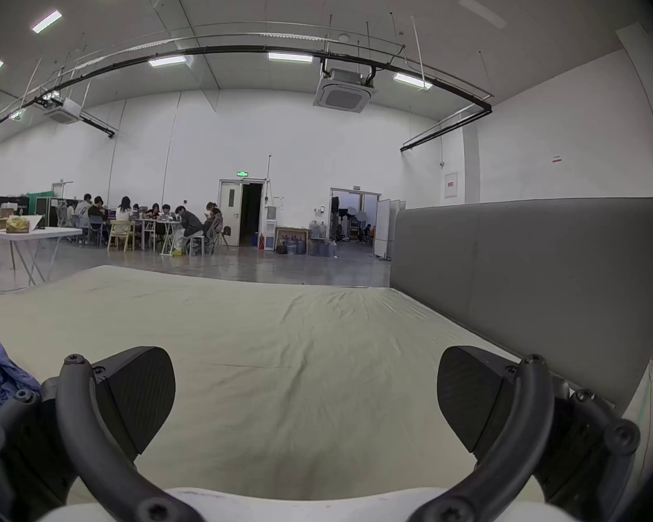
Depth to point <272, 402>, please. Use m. 0.427 meters
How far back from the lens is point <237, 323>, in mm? 775 millimeters
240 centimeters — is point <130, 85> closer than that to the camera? no
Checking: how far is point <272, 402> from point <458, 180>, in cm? 889.8 centimeters
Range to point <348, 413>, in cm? 41.7 centimeters
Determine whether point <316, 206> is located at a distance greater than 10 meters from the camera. no
